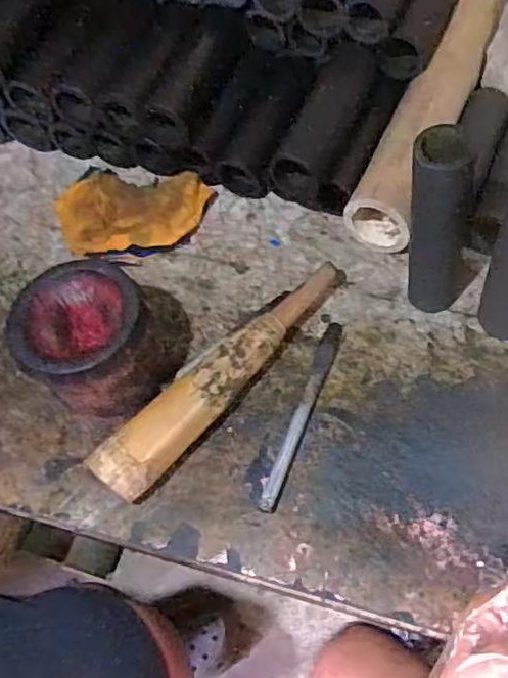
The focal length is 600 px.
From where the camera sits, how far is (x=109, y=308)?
537 mm

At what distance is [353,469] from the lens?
496 millimetres

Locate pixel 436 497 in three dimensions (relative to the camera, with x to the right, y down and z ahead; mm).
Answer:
(155, 133, 473)

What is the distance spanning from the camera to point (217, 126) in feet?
2.175

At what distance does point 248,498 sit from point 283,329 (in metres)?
0.152

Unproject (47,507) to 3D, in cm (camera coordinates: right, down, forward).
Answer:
(-16.2, 14.3, 53.1)

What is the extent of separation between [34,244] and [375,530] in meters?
0.467

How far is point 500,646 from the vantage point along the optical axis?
1.141 feet

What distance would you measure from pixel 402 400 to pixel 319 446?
86mm

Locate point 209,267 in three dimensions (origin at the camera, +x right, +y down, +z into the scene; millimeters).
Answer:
(-37, -70, 644)

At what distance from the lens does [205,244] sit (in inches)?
26.08

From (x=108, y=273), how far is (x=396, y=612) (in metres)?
0.358

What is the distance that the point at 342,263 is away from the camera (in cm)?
61.9

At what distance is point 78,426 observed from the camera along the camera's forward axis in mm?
563

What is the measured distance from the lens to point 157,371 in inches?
21.31

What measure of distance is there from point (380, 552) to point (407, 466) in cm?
7.5

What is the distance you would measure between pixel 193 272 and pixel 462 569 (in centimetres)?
38.5

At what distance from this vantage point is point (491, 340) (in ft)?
1.779
